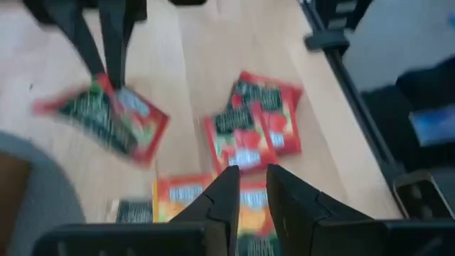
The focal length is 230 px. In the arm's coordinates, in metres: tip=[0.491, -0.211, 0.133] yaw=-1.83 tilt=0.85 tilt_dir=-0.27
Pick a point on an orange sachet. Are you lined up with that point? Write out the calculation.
Orange sachet: at (186, 193)
Going straight down, the gripper lands at: (239, 213)
Offset right in the picture: about -0.052 m
Offset up in the picture: about 0.017 m
Picture right, in the arm's axes = (cos(yaw), sin(yaw)) = (cos(-1.83), sin(-1.83)) = (-0.256, -0.967)
Picture up, in the arm's axes = (-sin(yaw), cos(yaw)) = (0.967, -0.256)
Move = offset right * picture right + offset up * picture up = -0.052 * (-0.256, -0.967) + 0.017 * (0.967, -0.256) = (0.030, 0.046) m
New position = tip + move = (0.491, -0.211) + (0.030, 0.046) = (0.521, -0.165) m
Distance to move = sqrt(0.030^2 + 0.046^2) = 0.055 m
Lined up (within 0.02 m)? 0.055 >= 0.02, so no
